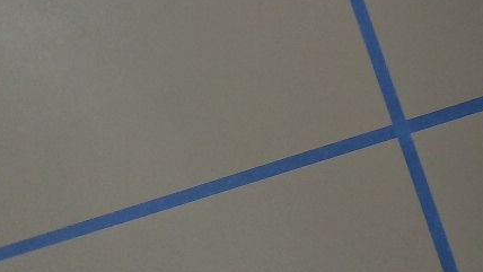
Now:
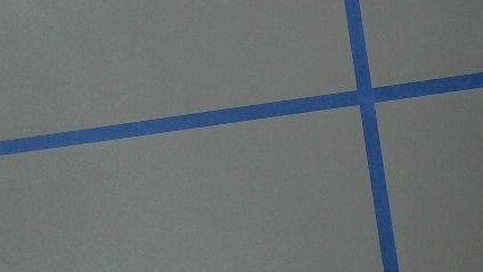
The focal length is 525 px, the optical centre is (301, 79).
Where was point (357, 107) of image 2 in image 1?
[395, 140]
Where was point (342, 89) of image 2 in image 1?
[379, 126]
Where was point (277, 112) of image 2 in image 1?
[323, 156]
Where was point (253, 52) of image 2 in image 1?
[293, 105]
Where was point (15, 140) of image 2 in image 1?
[91, 220]
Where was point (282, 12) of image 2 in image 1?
[313, 66]
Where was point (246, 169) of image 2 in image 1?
[304, 213]
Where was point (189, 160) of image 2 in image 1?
[250, 213]
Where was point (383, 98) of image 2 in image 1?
[417, 128]
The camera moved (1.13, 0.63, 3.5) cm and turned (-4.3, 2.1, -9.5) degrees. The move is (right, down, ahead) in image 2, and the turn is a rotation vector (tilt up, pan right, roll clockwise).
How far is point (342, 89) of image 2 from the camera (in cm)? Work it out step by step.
Same point in image 1: (379, 126)
Lens distortion: small
With the camera's turn undone = (379, 126) rotated by (4.3, -2.1, 9.5) degrees = (354, 97)
Parallax in x = 354 − 342 = 12 px
Pixels from centre = 354 − 301 = 53 px
Depth = (focal length × move right − pixels from centre × move ahead) / parallax = (525 × 1.13 − 53 × 3.5) / 12 = (593.25 − 185.5) / 12 = 407.75 / 12 = 34.0 cm
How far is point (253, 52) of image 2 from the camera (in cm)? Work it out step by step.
Same point in image 1: (293, 105)
Lens distortion: small
With the camera's turn undone = (293, 105) rotated by (4.3, -2.1, 9.5) degrees = (273, 62)
Parallax in x = 273 − 253 = 20 px
Pixels from centre = 273 − 301 = -28 px
Depth = (focal length × move right − pixels from centre × move ahead) / parallax = (525 × 1.13 − (-28) × 3.5) / 20 = (593.25 − (-98)) / 20 = 691.25 / 20 = 34.6 cm
